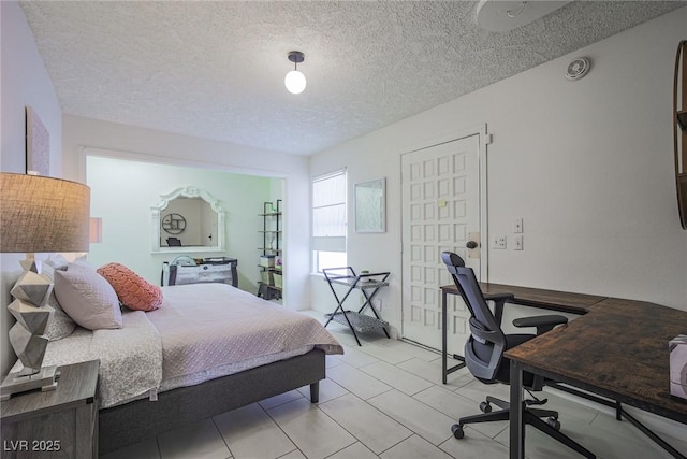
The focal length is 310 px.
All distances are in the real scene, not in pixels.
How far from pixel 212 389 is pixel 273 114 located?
265cm

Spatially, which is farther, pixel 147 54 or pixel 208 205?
pixel 208 205

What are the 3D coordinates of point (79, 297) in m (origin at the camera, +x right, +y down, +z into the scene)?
(-1.50, 0.38, 1.75)

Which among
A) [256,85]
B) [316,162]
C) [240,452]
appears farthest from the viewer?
[316,162]

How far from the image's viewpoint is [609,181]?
2092mm

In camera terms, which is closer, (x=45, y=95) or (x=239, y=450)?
(x=239, y=450)

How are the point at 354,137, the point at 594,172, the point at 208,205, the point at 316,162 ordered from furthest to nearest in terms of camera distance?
the point at 208,205, the point at 316,162, the point at 354,137, the point at 594,172

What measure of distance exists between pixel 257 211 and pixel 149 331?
476 cm

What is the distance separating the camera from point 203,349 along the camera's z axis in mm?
1775

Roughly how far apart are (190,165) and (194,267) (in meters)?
2.07

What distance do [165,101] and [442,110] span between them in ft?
8.96

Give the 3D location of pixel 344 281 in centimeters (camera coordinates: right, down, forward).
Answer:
(1, 62, 372)

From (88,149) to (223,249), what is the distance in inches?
116

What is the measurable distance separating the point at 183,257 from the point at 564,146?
18.4 ft

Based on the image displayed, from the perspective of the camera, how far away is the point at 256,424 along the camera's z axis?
79.7 inches

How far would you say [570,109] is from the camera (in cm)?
227

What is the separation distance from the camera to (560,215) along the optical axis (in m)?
2.31

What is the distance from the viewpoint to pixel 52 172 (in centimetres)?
264

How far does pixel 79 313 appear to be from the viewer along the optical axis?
1764 millimetres

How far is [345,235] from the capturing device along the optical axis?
14.5ft

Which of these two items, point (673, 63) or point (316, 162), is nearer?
point (673, 63)

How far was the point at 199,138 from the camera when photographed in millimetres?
4074

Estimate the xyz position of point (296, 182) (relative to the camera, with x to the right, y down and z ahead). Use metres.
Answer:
(-0.76, -0.76, 5.00)
